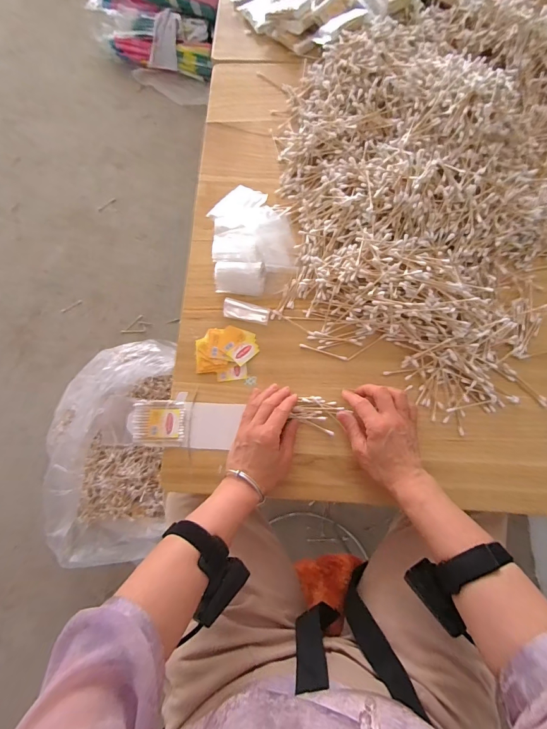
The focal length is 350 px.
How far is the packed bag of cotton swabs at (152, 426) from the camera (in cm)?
48.1
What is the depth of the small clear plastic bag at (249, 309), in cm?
50.6
